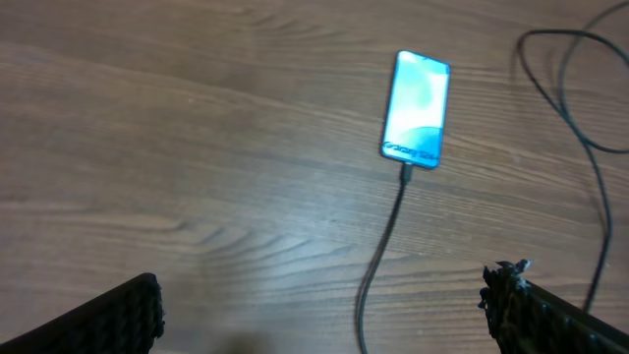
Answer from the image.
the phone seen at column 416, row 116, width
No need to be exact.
3 in, roughly.

